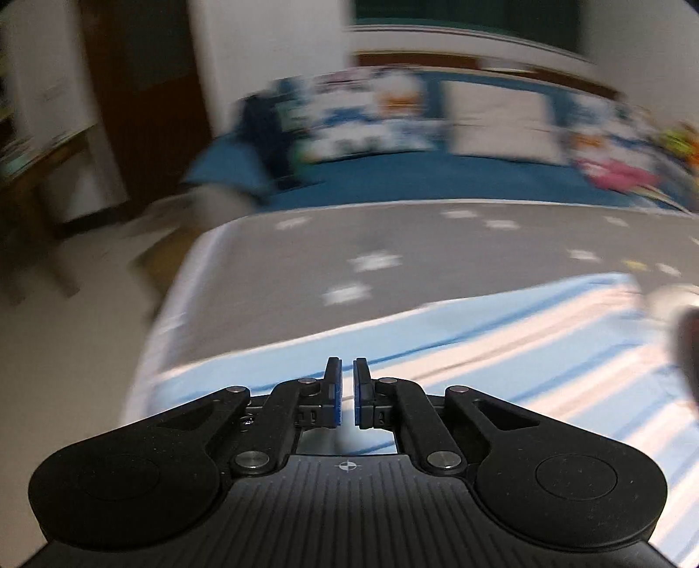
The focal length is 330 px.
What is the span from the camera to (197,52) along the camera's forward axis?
4.322ft

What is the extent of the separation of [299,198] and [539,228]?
911 mm

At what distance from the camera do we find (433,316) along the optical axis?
0.270 metres

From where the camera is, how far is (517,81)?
54.75 inches

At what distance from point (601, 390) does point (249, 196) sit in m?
1.083

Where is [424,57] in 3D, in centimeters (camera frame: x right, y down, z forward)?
(44.5, -135.7, 153.0)

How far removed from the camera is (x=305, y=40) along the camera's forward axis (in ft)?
4.476

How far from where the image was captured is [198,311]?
29.9 cm

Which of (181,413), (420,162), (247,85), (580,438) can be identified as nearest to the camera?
(580,438)

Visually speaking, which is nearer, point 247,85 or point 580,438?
point 580,438

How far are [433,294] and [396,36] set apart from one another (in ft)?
7.415

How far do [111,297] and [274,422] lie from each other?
1.760 meters

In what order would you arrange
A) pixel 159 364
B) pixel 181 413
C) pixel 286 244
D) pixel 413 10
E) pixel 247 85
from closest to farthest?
pixel 181 413 → pixel 159 364 → pixel 286 244 → pixel 247 85 → pixel 413 10

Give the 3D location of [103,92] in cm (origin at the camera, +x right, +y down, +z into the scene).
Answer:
(-158.5, -127.0, 137.1)

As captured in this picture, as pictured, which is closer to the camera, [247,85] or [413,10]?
[247,85]

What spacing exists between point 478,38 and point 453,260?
7.899 feet

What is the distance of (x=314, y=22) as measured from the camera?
1296mm

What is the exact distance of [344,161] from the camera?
1.365m

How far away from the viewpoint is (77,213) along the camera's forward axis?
6.075 ft

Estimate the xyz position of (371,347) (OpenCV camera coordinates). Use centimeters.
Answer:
(1.8, 4.6, 25.2)

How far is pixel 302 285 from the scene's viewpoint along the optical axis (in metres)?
0.315

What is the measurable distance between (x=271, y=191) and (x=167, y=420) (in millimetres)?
1161

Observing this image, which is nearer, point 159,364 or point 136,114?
point 159,364
